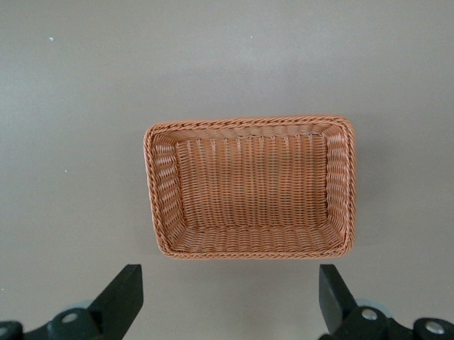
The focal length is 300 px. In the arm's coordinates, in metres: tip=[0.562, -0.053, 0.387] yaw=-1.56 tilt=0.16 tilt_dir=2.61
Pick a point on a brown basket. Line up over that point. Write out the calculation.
Brown basket: pixel (245, 188)
Where the gripper would land: (261, 145)
Offset right in the image ≈ -0.031 m
Offset up in the image ≈ -0.081 m
Image right, in the arm's axes = (cos(yaw), sin(yaw)) = (cos(-1.56), sin(-1.56)) = (0.011, -1.000)
Image up, in the arm's axes = (-sin(yaw), cos(yaw)) = (1.000, 0.011)
Move = offset right × image right + offset up × image up = -0.031 × (0.011, -1.000) + (-0.081) × (1.000, 0.011) = (-0.081, 0.030) m
Goal = tip + move = (0.562, -0.053) + (-0.081, 0.030) = (0.481, -0.023) m
Length of the move = √((-0.081)² + 0.030²) = 0.086 m
Lined up before the move (within 0.02 m)? 0.086 ≥ 0.02, so no
